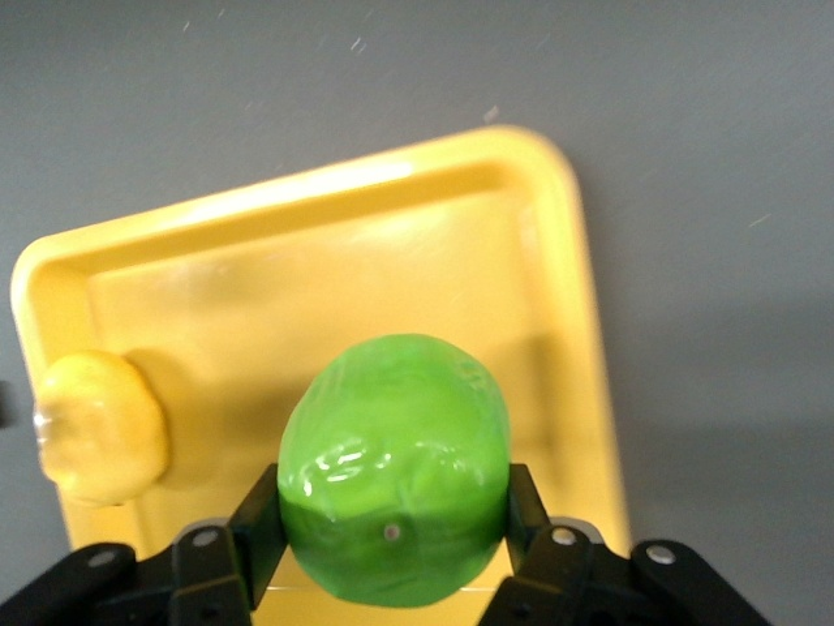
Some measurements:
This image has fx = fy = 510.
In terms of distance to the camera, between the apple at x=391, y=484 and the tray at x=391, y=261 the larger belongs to the tray.
